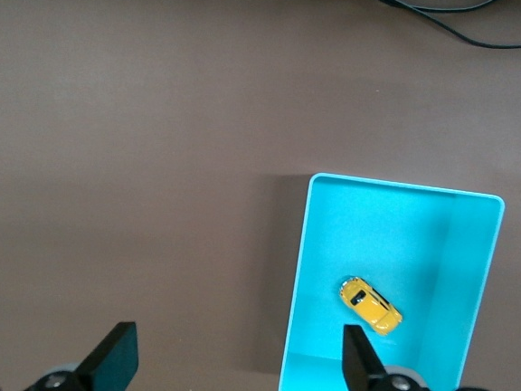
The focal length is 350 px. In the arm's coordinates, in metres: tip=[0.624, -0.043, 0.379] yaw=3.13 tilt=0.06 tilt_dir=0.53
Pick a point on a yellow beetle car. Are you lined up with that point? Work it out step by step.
Yellow beetle car: at (359, 296)
Going straight down, the gripper lands at: (270, 207)
Offset right in the image ≈ 0.134 m
Offset up in the image ≈ -0.131 m
Image right, in the arm's axes = (cos(yaw), sin(yaw)) = (cos(3.13), sin(3.13)) = (-1.000, 0.012)
Image up, in the arm's axes = (-sin(yaw), cos(yaw)) = (-0.012, -1.000)
Move = offset right × image right + offset up × image up = 0.134 × (-1.000, 0.012) + (-0.131) × (-0.012, -1.000) = (-0.132, 0.133) m
New position = tip + move = (0.624, -0.043) + (-0.132, 0.133) = (0.492, 0.090) m
Length of the move = √((-0.132)² + 0.133²) = 0.187 m
Lined up (within 0.02 m)? 0.187 ≥ 0.02, so no
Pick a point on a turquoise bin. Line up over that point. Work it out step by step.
Turquoise bin: at (420, 242)
Going straight down, the gripper lands at: (270, 207)
Offset right in the image ≈ 0.231 m
Offset up in the image ≈ -0.055 m
Image right, in the arm's axes = (cos(yaw), sin(yaw)) = (cos(3.13), sin(3.13)) = (-1.000, 0.012)
Image up, in the arm's axes = (-sin(yaw), cos(yaw)) = (-0.012, -1.000)
Move = offset right × image right + offset up × image up = 0.231 × (-1.000, 0.012) + (-0.055) × (-0.012, -1.000) = (-0.230, 0.058) m
New position = tip + move = (0.624, -0.043) + (-0.230, 0.058) = (0.394, 0.015) m
Length of the move = √((-0.230)² + 0.058²) = 0.237 m
Lined up to begin with (within 0.02 m)? 0.237 ≥ 0.02, so no
